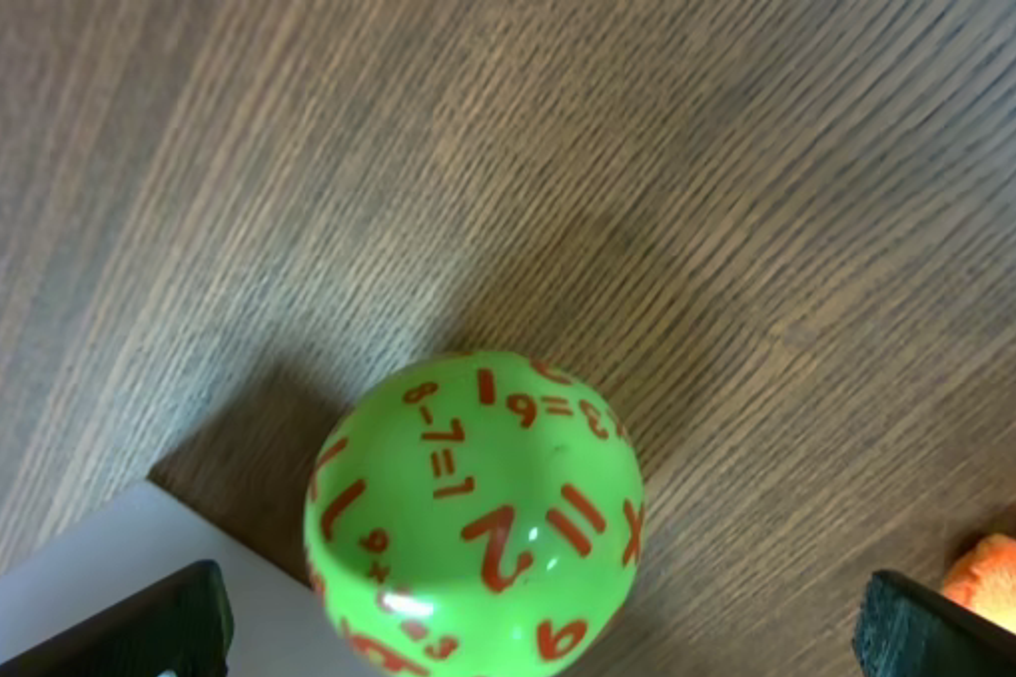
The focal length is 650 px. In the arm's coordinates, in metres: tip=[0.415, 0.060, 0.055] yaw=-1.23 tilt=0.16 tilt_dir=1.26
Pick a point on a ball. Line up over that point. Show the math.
Ball: pixel (474, 510)
Where the gripper would land: (559, 566)
Gap right in the image ≈ -0.012 m
Gap up in the image ≈ 0.010 m
Image right, in the arm's axes = (cos(yaw), sin(yaw)) = (cos(-1.23), sin(-1.23)) = (0.334, -0.942)
Image up, in the arm's axes = (-sin(yaw), cos(yaw)) = (0.942, 0.334)
Move = gap right × image right + gap up × image up = -0.012 × (0.334, -0.942) + 0.010 × (0.942, 0.334) = (0.005, 0.015) m
Goal = tip + move = (0.415, 0.060) + (0.005, 0.015) = (0.420, 0.075) m
Distance to move = √(0.005² + 0.015²) = 0.016 m
Lined up to begin with (within 0.02 m)? 0.016 < 0.02, so yes
